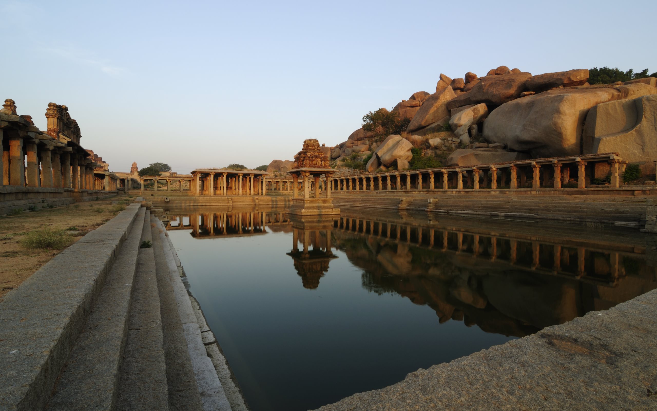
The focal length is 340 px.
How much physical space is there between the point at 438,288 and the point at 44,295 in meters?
6.53

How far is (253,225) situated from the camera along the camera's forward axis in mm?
19234

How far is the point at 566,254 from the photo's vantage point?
10.2 m

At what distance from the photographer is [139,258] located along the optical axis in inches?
259

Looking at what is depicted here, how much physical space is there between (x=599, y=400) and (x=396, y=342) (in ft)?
8.99

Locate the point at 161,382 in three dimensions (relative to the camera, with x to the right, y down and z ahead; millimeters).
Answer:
(-1153, 1224, 2381)

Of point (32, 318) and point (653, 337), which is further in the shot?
point (653, 337)

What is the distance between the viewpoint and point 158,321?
3.49 m

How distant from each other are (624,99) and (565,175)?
735 cm

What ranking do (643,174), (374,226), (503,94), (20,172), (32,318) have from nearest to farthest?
1. (32,318)
2. (20,172)
3. (374,226)
4. (643,174)
5. (503,94)

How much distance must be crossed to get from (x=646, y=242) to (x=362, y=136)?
59.7m

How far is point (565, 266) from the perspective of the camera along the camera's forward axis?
8.91 metres

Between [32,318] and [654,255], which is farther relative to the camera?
[654,255]

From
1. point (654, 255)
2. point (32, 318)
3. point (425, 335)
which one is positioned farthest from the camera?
point (654, 255)

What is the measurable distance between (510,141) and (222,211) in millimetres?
27685

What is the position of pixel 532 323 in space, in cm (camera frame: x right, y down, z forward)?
(315, 181, 532)

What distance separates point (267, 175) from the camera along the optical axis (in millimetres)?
49031

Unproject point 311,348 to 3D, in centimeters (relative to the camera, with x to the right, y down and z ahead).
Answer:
(-22, 187, 452)

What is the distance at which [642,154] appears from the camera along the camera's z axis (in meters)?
23.3

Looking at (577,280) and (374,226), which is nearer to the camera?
(577,280)

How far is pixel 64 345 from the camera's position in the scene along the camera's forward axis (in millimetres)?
2104

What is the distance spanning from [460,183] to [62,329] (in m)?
29.3

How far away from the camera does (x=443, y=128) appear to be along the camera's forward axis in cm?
4747
